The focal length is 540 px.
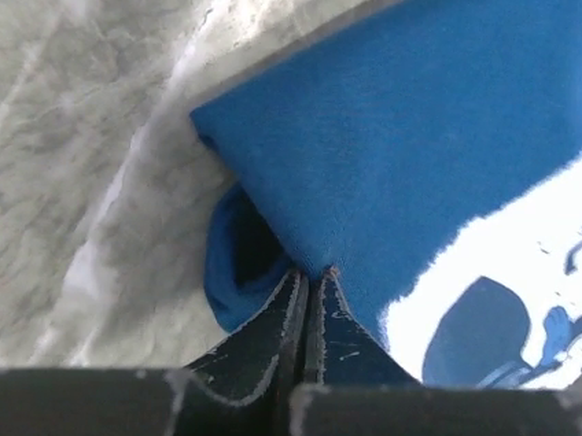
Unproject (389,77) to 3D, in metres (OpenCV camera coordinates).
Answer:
(0.028, -0.041, 0.153)

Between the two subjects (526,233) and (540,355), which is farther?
(540,355)

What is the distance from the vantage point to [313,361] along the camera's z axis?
85mm

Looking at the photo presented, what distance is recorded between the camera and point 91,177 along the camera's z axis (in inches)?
5.24

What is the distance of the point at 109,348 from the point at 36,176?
53mm

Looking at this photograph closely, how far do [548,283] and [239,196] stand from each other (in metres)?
0.143

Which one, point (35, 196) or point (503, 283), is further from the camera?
point (503, 283)

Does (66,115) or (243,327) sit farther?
(66,115)

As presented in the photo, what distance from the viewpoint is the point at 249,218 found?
15.7 centimetres

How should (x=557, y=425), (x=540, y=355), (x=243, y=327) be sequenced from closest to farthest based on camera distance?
(x=557, y=425) → (x=243, y=327) → (x=540, y=355)

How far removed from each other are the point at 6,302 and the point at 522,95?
0.551 feet

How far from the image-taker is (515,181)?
19.2 centimetres

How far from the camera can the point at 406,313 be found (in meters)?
0.179

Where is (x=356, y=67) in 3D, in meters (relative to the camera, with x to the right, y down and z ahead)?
(0.018, -0.042, 0.147)

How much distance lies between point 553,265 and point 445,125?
0.093 metres

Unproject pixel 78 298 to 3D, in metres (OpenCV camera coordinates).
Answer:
(-0.054, 0.021, 0.142)

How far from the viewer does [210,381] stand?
0.074m

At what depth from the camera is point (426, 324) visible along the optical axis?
186 millimetres

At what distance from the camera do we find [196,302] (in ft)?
0.534

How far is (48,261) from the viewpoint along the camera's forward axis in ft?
0.442

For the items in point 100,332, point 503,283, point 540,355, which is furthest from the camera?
point 540,355

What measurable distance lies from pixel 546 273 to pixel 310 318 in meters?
0.150

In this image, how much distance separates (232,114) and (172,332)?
0.068 meters
